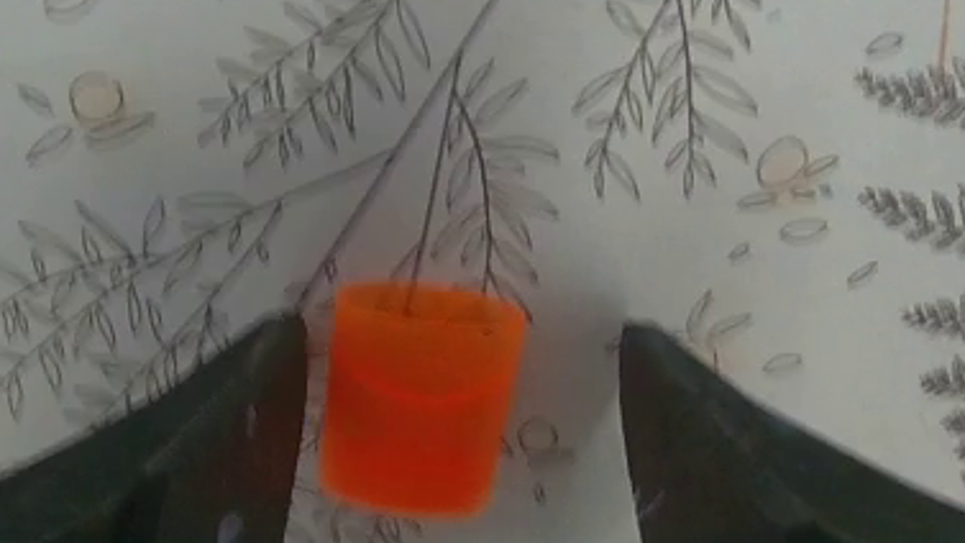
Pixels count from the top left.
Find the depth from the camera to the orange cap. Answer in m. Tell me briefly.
The orange cap sits 0.139 meters from the camera.
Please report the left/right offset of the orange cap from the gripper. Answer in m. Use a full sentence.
The side offset from the fingertips to the orange cap works out to 0.005 meters to the left.
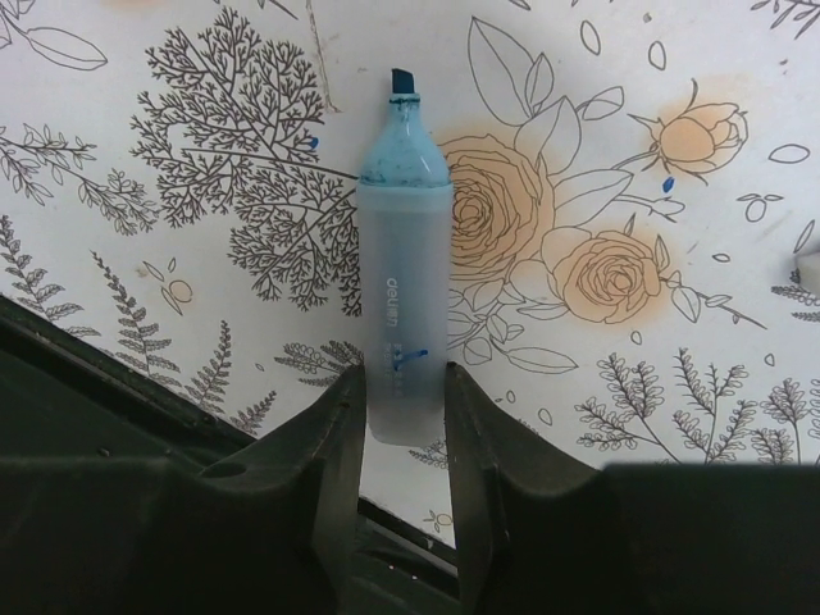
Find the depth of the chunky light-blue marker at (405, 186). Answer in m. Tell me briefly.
The chunky light-blue marker sits 0.114 meters from the camera.
